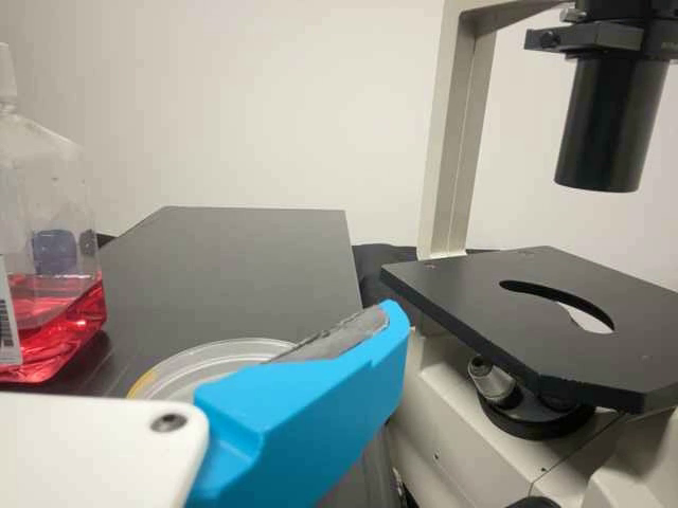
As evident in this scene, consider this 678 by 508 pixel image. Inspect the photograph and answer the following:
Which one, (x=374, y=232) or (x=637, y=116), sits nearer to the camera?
(x=637, y=116)

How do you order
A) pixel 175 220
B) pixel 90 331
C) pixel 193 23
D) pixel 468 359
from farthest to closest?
pixel 193 23, pixel 175 220, pixel 468 359, pixel 90 331

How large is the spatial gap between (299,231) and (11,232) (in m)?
0.339

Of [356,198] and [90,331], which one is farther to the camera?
[356,198]

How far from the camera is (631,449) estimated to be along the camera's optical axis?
0.247 m

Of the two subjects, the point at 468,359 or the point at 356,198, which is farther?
the point at 356,198

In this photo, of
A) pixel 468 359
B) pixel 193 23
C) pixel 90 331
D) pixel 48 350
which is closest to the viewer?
pixel 48 350

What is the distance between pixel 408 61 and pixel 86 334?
849 millimetres

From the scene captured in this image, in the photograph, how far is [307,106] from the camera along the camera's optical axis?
96.2cm

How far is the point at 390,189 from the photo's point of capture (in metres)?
1.028

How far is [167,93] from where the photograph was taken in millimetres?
946

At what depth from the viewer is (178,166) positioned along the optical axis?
3.259 ft

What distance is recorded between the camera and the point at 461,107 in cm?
38.2

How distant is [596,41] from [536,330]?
0.153 m

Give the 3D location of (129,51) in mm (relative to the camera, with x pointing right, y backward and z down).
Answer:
(-415, -922, -399)

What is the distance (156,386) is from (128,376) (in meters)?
0.042

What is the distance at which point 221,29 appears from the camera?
2.996 ft

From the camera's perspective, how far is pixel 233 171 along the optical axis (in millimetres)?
1000

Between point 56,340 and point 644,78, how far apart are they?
0.343m

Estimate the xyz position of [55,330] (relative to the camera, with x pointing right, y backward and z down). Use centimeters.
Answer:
(-15.3, -25.1, 4.2)

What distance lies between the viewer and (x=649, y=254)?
103.6 centimetres

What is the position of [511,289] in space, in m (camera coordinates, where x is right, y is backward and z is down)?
(0.127, -0.343, 0.027)

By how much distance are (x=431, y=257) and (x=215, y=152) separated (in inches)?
27.66
